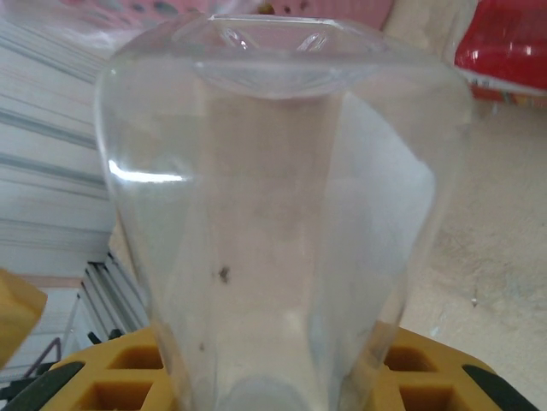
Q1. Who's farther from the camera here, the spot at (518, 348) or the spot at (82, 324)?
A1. the spot at (82, 324)

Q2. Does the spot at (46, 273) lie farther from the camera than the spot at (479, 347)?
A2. yes

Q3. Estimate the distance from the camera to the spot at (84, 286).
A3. 70.7 centimeters

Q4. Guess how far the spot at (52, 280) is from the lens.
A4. 68.6 centimeters

